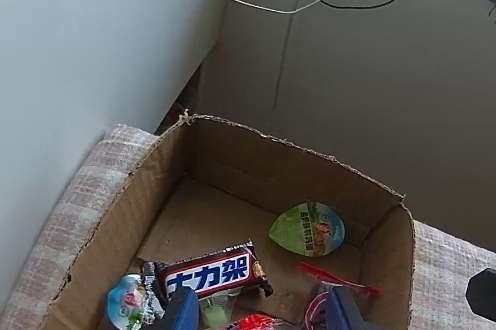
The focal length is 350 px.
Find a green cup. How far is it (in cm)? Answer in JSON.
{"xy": [307, 229], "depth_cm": 24.0}
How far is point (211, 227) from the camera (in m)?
0.25
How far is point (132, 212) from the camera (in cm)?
20.1
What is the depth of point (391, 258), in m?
0.22
